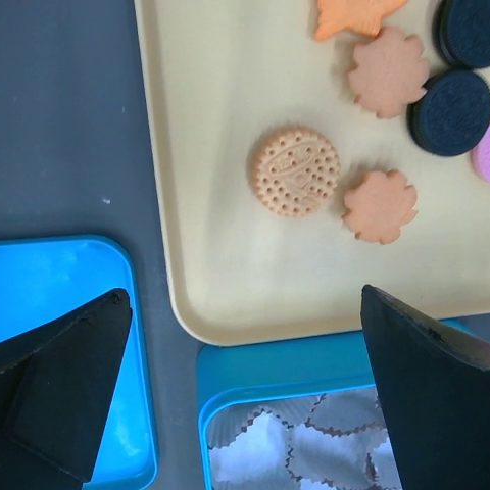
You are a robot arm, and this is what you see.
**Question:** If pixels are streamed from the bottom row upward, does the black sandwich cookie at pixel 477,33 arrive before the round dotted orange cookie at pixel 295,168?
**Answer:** no

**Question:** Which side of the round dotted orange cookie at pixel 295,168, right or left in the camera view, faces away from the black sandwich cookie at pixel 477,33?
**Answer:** left

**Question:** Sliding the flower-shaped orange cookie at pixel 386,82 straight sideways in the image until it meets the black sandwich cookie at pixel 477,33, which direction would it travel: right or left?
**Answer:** right

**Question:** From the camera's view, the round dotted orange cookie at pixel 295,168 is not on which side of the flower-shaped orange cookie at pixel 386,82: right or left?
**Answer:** right

